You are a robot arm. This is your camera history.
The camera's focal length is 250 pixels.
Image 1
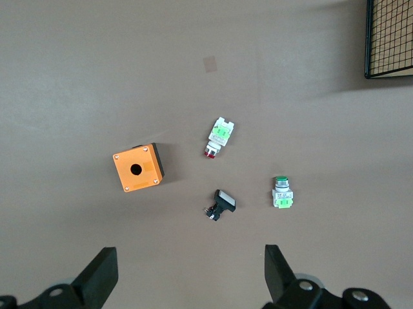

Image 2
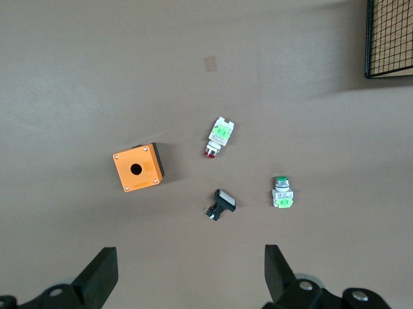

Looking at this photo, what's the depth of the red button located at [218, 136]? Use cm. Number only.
50.0
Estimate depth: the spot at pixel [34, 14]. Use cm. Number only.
48.1
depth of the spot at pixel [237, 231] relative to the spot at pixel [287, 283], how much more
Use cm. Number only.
45.2
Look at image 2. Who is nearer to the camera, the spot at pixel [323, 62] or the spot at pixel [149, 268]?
spot at pixel [323, 62]
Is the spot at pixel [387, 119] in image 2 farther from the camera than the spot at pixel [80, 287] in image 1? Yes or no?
Yes.
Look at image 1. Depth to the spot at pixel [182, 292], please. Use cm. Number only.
59.2
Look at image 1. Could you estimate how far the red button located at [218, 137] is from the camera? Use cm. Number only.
50.1
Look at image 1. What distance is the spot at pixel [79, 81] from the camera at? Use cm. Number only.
50.4
